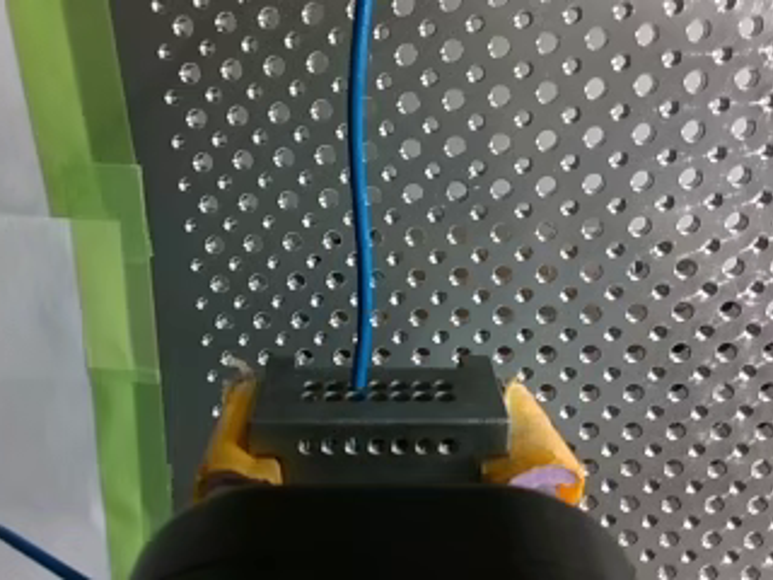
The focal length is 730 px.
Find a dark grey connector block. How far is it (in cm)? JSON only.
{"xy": [380, 404], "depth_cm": 12.0}
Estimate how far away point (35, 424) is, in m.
0.414
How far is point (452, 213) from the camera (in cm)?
33.7
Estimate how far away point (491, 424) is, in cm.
11.5
